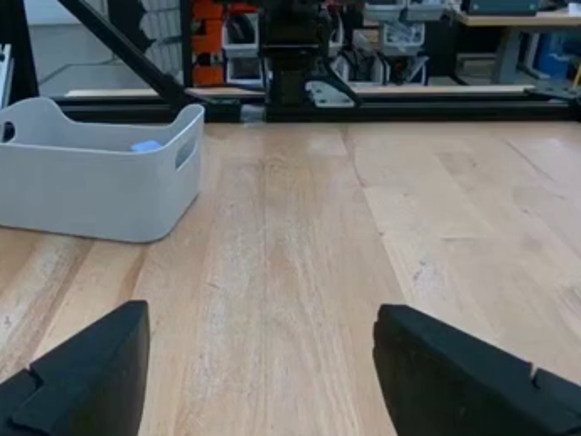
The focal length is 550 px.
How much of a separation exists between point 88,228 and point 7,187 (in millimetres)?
76

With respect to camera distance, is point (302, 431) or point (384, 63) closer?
point (302, 431)

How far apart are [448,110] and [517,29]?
2269 millimetres

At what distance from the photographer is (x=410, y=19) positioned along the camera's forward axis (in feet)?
8.91

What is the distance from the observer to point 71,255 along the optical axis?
0.42 meters

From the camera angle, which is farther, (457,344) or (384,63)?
(384,63)

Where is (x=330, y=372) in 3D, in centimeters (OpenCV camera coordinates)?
(2.2, 8.9, 31.9)

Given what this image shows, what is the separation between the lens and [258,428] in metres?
0.28

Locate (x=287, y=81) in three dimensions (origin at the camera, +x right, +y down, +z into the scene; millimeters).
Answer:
(-8, -180, 732)

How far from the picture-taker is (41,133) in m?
0.54

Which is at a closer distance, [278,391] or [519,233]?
[278,391]

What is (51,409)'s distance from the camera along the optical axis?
0.194ft

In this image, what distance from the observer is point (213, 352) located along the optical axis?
0.33m

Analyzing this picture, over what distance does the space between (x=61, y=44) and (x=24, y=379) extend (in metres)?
3.69

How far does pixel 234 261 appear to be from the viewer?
424 mm

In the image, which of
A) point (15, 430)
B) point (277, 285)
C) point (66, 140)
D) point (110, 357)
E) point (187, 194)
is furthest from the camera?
point (66, 140)

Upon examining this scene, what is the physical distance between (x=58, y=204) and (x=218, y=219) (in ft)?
0.46

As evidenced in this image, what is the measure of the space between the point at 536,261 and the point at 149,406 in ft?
1.03

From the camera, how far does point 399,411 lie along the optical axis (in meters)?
0.10

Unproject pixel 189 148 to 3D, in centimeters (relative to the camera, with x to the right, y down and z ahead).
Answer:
(-9.0, -6.1, 47.6)

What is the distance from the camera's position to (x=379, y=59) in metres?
2.80

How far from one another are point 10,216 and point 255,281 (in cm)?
22.4

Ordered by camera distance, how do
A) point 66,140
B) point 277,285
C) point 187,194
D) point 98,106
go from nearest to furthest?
point 277,285 < point 187,194 < point 66,140 < point 98,106
